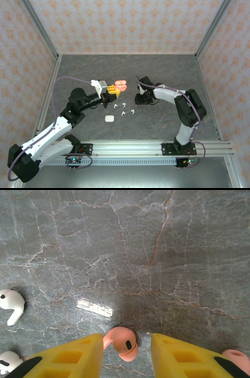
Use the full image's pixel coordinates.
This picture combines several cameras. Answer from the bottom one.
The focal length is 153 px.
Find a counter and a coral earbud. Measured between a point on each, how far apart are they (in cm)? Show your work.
Counter: pixel (156, 248), depth ≈ 8.5 cm
Coral earbud: pixel (123, 343), depth ≈ 9.1 cm
Difference in the image plane ≈ 5.8 cm
Depth difference = 9.1 - 8.5 = 0.6 cm
Total distance = √(difference in the image plane² + depth difference²) = √(5.8² + 0.6²) = 5.8 cm
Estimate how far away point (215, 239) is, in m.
0.076
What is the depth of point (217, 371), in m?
0.054
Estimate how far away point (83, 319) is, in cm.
11.2
